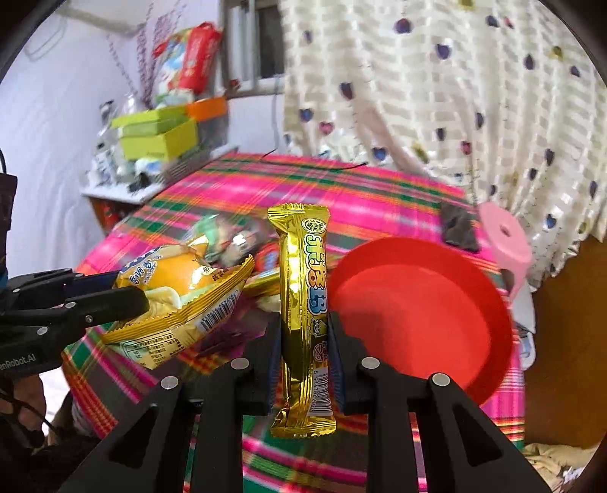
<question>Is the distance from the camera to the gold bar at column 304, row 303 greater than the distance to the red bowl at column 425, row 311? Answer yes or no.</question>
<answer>no</answer>
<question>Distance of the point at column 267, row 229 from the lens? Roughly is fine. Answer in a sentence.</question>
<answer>The camera's distance to the point at column 267, row 229 comes out to 11 inches.</answer>
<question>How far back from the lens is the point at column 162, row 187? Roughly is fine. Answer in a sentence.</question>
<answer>The distance from the camera to the point at column 162, row 187 is 23 inches.</answer>
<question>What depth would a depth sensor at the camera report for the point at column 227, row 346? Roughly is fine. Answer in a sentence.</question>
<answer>The point at column 227, row 346 is at a depth of 9 inches.</answer>
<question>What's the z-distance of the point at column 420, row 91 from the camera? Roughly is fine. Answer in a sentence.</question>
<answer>The image puts the point at column 420, row 91 at a depth of 19 inches.</answer>
